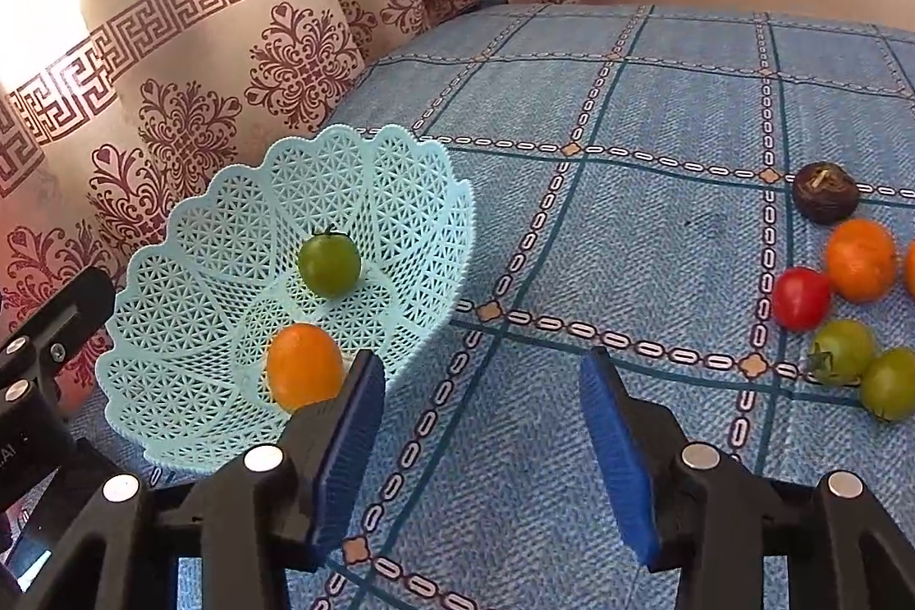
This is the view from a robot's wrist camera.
Starting from the dark brown fruit at (825, 195), which way in the image do you go to reach the pale turquoise lattice basket at (201, 306): up or down?
[A] up
[B] down
-> B
From what you can see, is the green tomato at (329, 262) too wide to fit between fingers opened to 0.8 inches?
[A] Yes
[B] No
-> A
The orange fruit at (857, 254) is fixed in place; which horizontal direction should the green tomato at (329, 262) be shifted to reach it?
[A] right
[B] left
-> A
select left or right: which way must the dark brown fruit at (825, 195) move to be horizontally centred in the image?
[A] right
[B] left
-> B
If the robot picked up the orange fruit at (857, 254), which horizontal direction would it need to carry it to reach the pale turquoise lattice basket at (201, 306)?
[A] left
[B] right
-> A
To get to the pale turquoise lattice basket at (201, 306), which way along the depth axis does the orange fruit at (857, 254) move, closer to the camera or farther from it?
[A] closer
[B] farther
-> B
